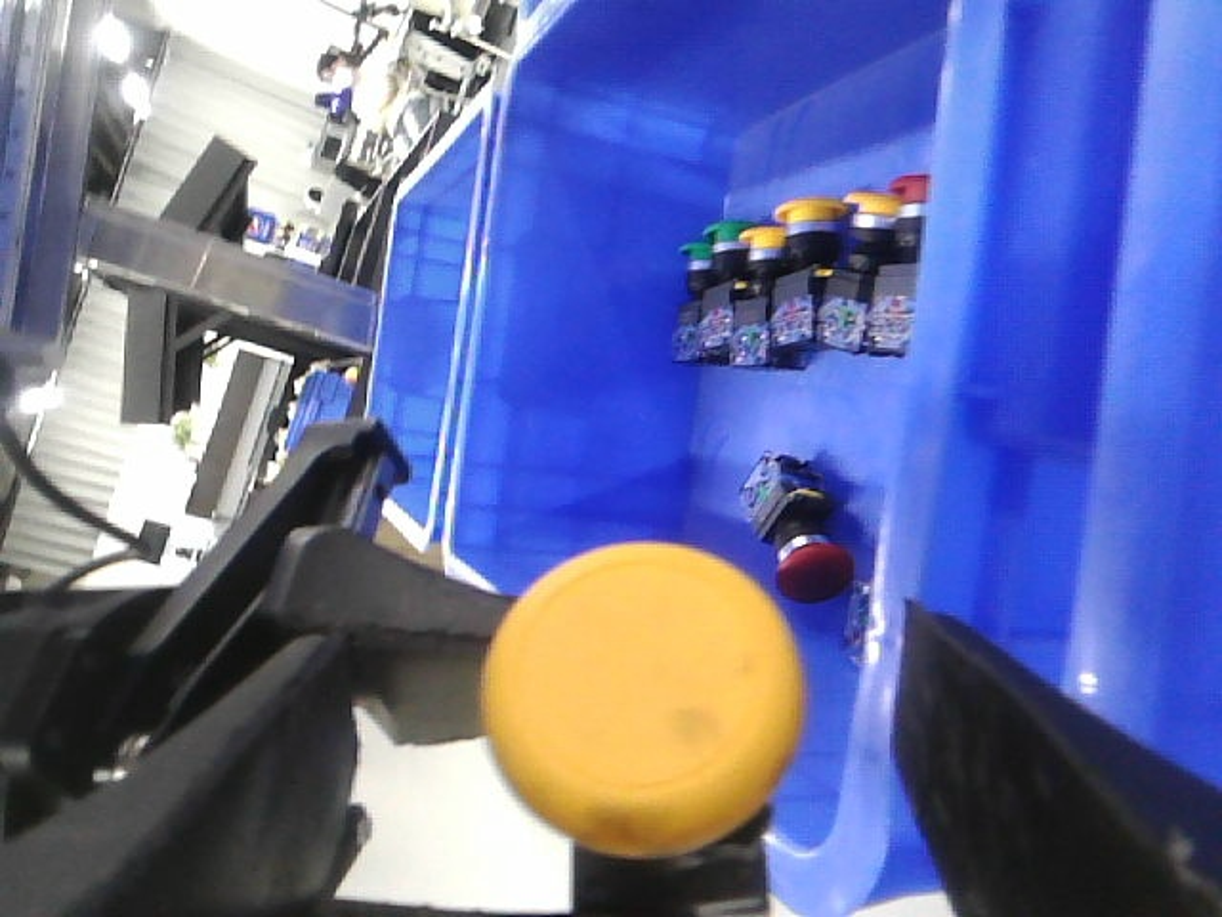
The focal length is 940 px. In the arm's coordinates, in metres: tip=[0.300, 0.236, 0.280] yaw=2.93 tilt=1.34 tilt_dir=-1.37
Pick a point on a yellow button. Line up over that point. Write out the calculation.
Yellow button: pixel (646, 696)
Going straight down, the gripper lands at: (629, 694)
Offset right in the picture: about 0.002 m
Offset up in the picture: about -0.002 m
Picture right, in the arm's axes = (cos(yaw), sin(yaw)) = (cos(2.93), sin(2.93)) = (-0.978, 0.210)
Picture up, in the arm's axes = (-sin(yaw), cos(yaw)) = (-0.210, -0.978)
Move = offset right * picture right + offset up * picture up = 0.002 * (-0.978, 0.210) + (-0.002) * (-0.210, -0.978) = (-0.002, 0.002) m
Target = tip + move = (0.300, 0.236) + (-0.002, 0.002) = (0.298, 0.238) m
Distance to move = sqrt((-0.002)^2 + 0.002^2) = 0.003 m
Lined up to begin with (within 0.02 m)? 0.003 < 0.02, so yes
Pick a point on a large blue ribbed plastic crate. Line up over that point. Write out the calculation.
Large blue ribbed plastic crate: pixel (1020, 469)
Going straight down, the gripper lands at: (629, 694)
Offset right in the picture: about 0.002 m
Offset up in the picture: about 0.076 m
Picture right, in the arm's axes = (cos(yaw), sin(yaw)) = (cos(2.93), sin(2.93)) = (-0.978, 0.210)
Picture up, in the arm's axes = (-sin(yaw), cos(yaw)) = (-0.210, -0.978)
Move = offset right * picture right + offset up * picture up = 0.002 * (-0.978, 0.210) + 0.076 * (-0.210, -0.978) = (-0.018, -0.074) m
Target = tip + move = (0.300, 0.236) + (-0.018, -0.074) = (0.282, 0.162) m
Distance to move = sqrt((-0.018)^2 + (-0.074)^2) = 0.076 m
Lined up to begin with (within 0.02 m)? 0.076 >= 0.02, so no
